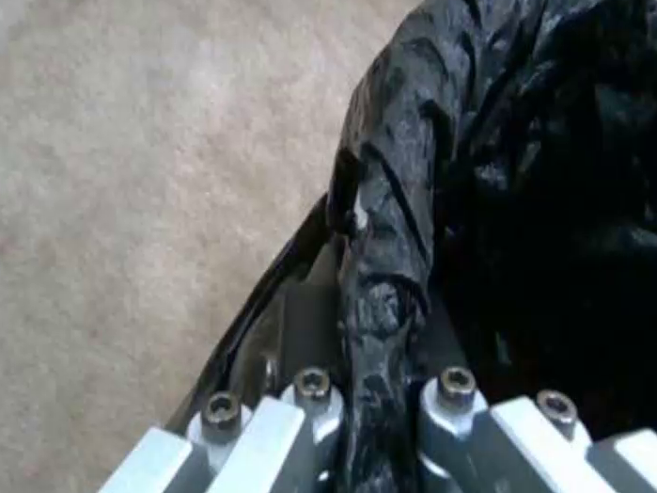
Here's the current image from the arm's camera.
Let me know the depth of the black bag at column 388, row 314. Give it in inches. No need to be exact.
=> 4 inches
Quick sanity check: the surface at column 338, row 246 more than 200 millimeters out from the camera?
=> no
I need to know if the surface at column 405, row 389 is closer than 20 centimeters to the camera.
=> yes
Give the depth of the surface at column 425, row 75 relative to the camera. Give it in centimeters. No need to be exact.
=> 13 centimeters
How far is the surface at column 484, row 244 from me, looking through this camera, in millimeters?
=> 198 millimeters
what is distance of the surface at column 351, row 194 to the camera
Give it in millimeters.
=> 114 millimeters
